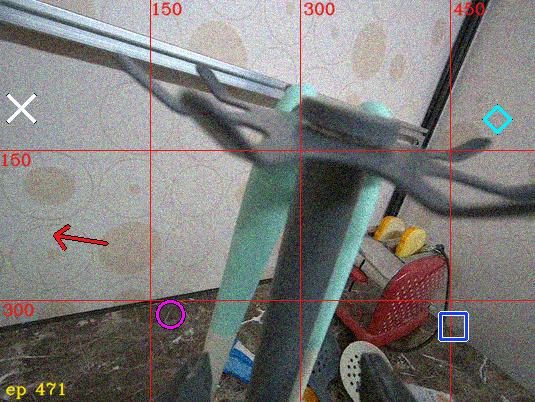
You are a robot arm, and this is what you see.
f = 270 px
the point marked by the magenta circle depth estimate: 522 mm.
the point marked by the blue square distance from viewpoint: 733 mm.
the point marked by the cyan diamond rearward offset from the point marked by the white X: 283 mm.
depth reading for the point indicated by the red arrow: 450 mm.
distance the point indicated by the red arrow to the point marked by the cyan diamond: 982 mm.
